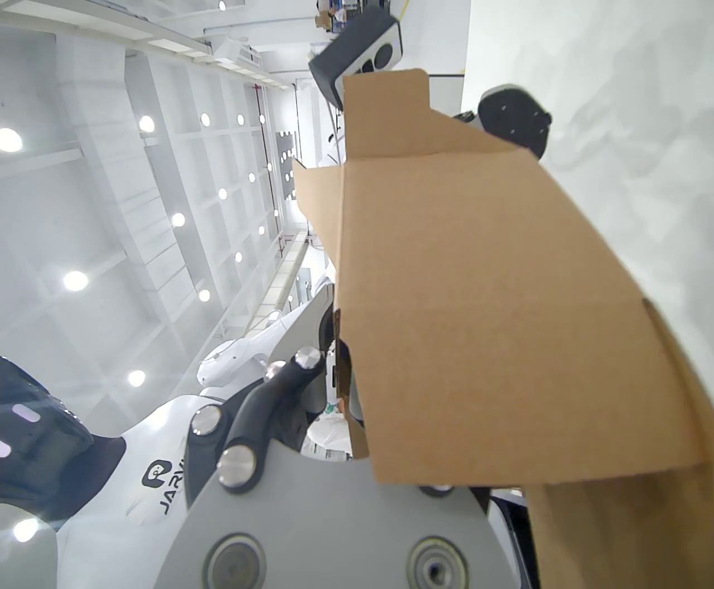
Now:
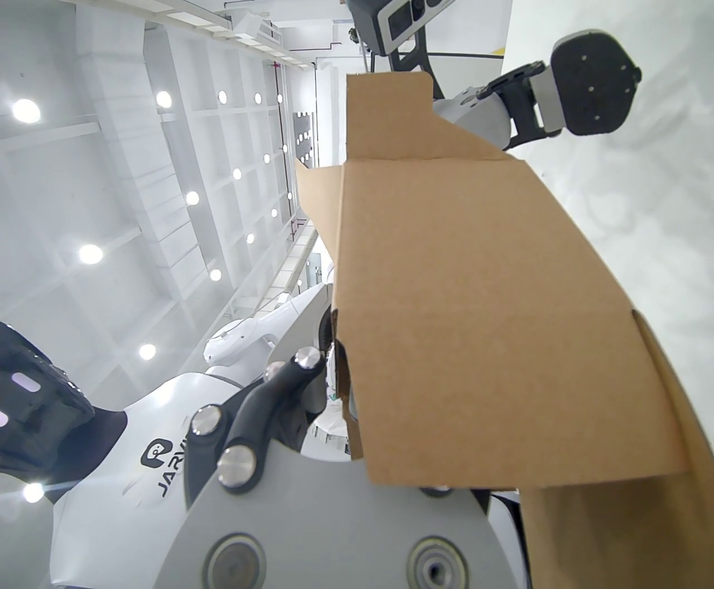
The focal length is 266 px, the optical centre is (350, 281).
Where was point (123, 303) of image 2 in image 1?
[110, 329]
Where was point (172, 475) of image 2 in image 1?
[172, 493]
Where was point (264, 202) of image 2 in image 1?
[250, 221]
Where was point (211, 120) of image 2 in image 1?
[195, 142]
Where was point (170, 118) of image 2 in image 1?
[154, 142]
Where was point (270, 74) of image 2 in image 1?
[252, 96]
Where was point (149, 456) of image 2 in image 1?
[150, 477]
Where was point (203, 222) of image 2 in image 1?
[190, 243]
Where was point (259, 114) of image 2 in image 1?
[242, 134]
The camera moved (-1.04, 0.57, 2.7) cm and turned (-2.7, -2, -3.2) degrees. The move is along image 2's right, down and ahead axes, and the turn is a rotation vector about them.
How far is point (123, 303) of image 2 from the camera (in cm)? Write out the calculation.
Same point in image 1: (110, 329)
Lens distortion: too large to triangulate
Estimated depth ≈ 391.0 cm
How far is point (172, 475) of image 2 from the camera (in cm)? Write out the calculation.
Same point in image 1: (172, 493)
Lens distortion: too large to triangulate
Estimated depth ≈ 26.7 cm
